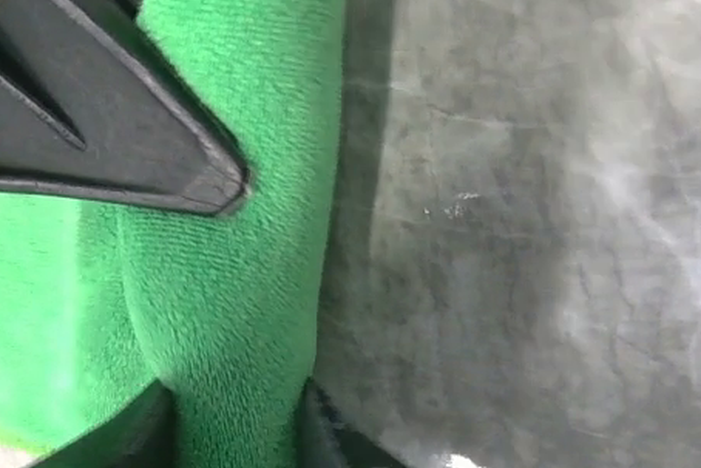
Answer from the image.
The axial distance from the jaws to the green towel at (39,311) is 46 millimetres.
The left-right offset of the green towel with respect to the end effector is 69 millimetres to the left.
